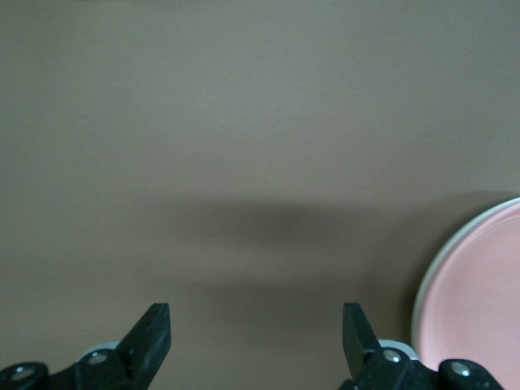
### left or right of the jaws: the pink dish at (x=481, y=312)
right

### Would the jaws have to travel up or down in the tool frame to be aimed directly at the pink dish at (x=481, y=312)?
Down.

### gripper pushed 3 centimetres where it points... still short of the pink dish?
Yes.

